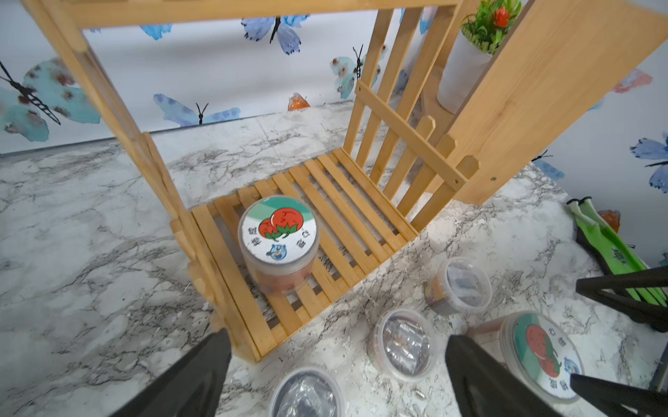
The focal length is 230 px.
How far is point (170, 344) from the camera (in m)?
0.259
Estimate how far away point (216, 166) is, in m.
0.395
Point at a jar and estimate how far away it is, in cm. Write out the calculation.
Location: (279, 228)
Endpoints: (242, 254), (319, 235)
Apparent size = sqrt((319 - 242)^2 + (254 - 235)^2) = 79 px
True size ≈ 7.6 cm
Distance = focal length * true size / apparent size = 230 * 7.6 / 79 = 22.1 cm
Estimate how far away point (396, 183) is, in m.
0.374
